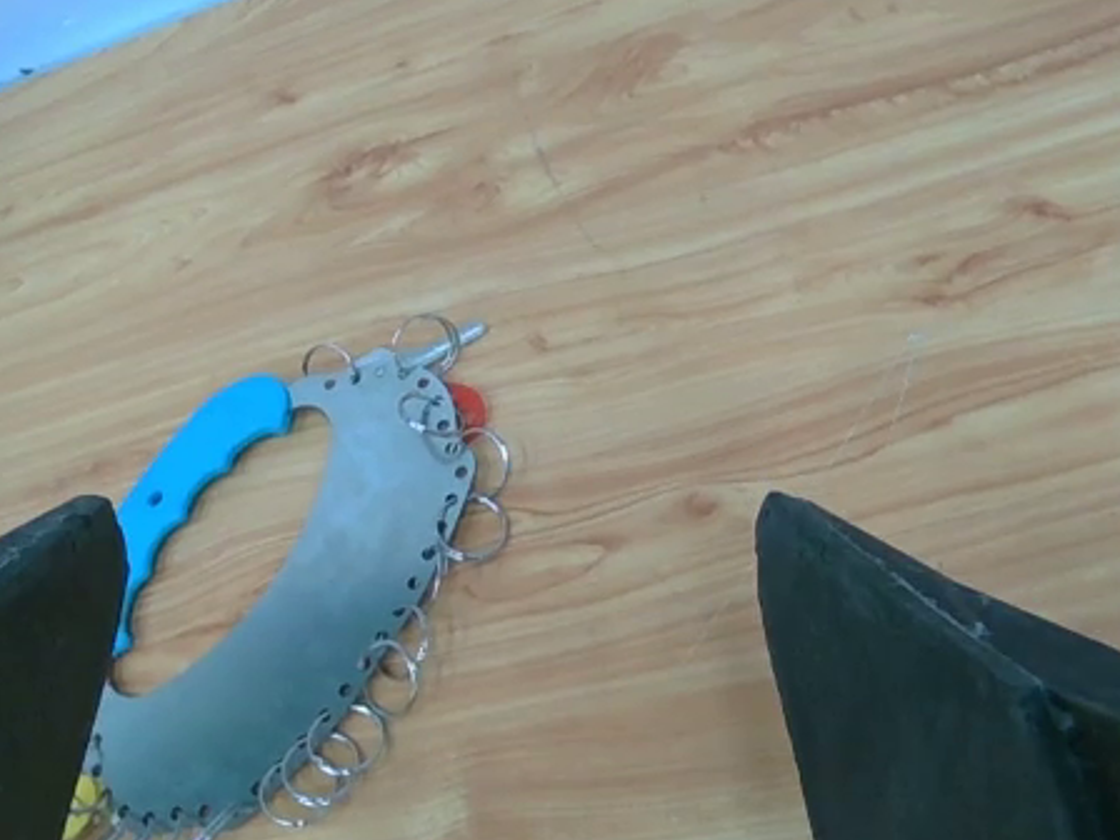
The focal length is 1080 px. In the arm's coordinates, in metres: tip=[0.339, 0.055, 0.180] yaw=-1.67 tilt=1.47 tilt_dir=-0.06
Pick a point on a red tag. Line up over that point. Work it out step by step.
Red tag: at (471, 403)
Going straight down, the gripper lands at: (649, 802)
Offset right in the image ≈ -0.045 m
Offset up in the image ≈ 0.132 m
Image right, in the arm's axes = (cos(yaw), sin(yaw)) = (cos(-1.67), sin(-1.67)) = (-0.099, -0.995)
Image up, in the arm's axes = (-sin(yaw), cos(yaw)) = (0.995, -0.099)
Move = offset right × image right + offset up × image up = -0.045 × (-0.099, -0.995) + 0.132 × (0.995, -0.099) = (0.136, 0.032) m
Goal = tip + move = (0.339, 0.055) + (0.136, 0.032) = (0.475, 0.087) m
Distance to move = √(0.136² + 0.032²) = 0.140 m
Already lined up (within 0.02 m)? 0.140 ≥ 0.02, so no
